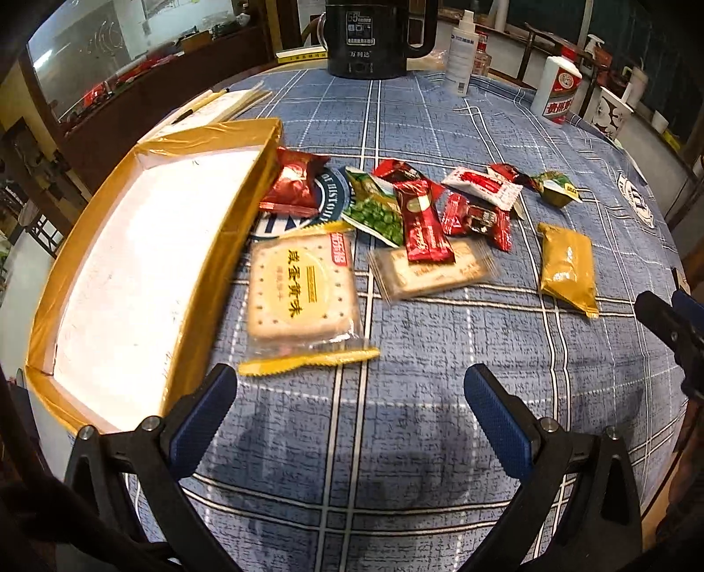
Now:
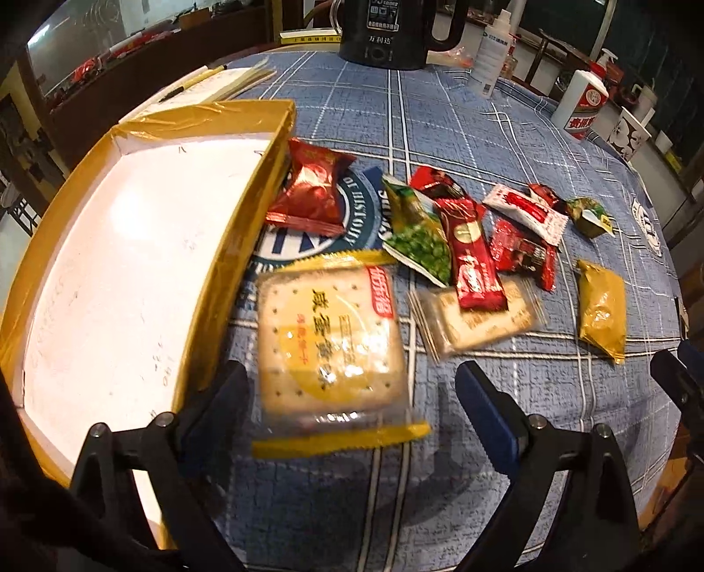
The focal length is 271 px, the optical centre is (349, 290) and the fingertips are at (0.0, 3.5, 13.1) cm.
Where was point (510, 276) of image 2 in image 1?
[462, 238]
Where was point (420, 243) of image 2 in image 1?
[371, 212]
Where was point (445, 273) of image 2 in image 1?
[399, 237]
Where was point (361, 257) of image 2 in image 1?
[327, 227]
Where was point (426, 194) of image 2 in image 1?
[387, 180]
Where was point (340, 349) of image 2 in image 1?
[306, 289]
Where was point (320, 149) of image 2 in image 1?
[299, 153]
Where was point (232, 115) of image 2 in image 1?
[234, 133]
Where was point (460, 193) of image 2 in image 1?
[416, 176]
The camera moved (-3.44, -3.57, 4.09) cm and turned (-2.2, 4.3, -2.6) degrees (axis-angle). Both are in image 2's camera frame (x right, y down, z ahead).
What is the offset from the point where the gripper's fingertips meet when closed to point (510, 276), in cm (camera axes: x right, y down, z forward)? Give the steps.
In image 1: (462, 238)
Lens distortion: too large to triangulate
Depth ~ 16.1 cm
Right of the camera ~ 11.0 cm
Down from the camera ~ -0.9 cm
From the fingertips = (right, down, depth) - fingertips = (11.0, -0.9, 16.1) - (0.0, 3.5, 13.1) = (11.0, -4.4, 3.0) cm
Between the fingers? no
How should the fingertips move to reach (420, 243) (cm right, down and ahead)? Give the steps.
In image 1: (371, 212)
Lens distortion: small
Without the rotation = (371, 212) rotated by (2.2, -4.3, 2.6) degrees = (355, 202)
Parallax in x = 355 - 420 = -65 px
Pixels from centre = 355 - 349 = 6 px
Depth = (focal length * move right - pixels from centre * move ahead) / parallax = (271 * (-3.44) - 6 * 4.09) / (-65) = (-932.24 - 24.54) / (-65) = -956.78 / (-65) = 14.7 cm
Right of the camera ~ 4.0 cm
Down from the camera ~ -2.6 cm
From the fingertips = (right, down, depth) - fingertips = (4.0, -2.6, 14.7) - (0.0, 3.5, 13.1) = (4.0, -6.1, 1.6) cm
Between the fingers? no
